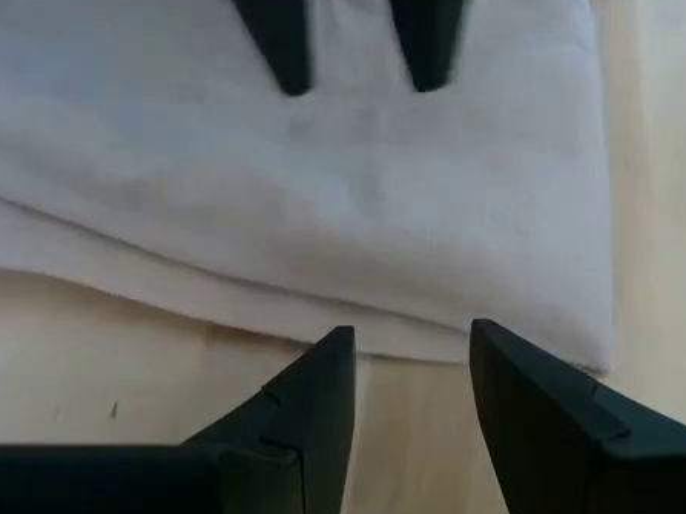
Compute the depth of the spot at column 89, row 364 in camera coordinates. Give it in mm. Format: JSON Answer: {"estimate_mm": 136}
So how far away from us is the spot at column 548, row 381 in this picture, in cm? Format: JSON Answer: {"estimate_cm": 7.4}
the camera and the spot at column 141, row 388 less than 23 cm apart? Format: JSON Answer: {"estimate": true}
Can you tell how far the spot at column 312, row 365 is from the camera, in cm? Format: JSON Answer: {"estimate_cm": 8.2}
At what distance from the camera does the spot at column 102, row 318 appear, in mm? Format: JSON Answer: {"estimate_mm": 141}
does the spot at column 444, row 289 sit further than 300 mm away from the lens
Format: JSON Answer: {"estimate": false}
